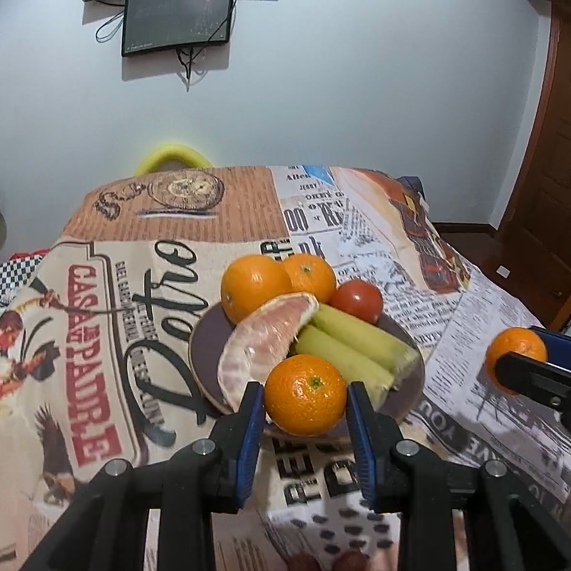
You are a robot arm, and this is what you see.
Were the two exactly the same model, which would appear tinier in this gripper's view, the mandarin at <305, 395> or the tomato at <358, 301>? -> the tomato
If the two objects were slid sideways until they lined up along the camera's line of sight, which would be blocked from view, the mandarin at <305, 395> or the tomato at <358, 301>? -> the tomato
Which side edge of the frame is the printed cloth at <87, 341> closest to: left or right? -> left
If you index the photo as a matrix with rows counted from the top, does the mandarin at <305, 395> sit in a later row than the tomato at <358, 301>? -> yes
